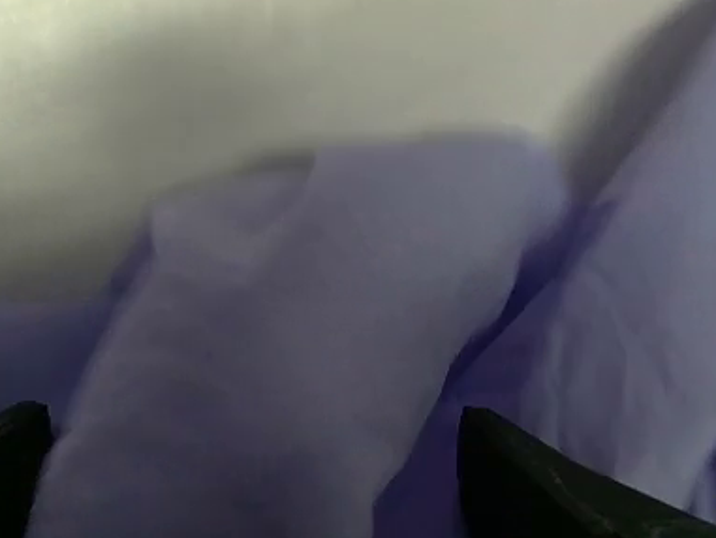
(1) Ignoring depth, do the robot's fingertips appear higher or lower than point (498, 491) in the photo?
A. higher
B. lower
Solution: A
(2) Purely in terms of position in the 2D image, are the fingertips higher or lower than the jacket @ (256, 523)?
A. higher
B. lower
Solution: A
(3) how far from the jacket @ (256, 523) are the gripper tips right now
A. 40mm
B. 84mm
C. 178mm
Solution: A
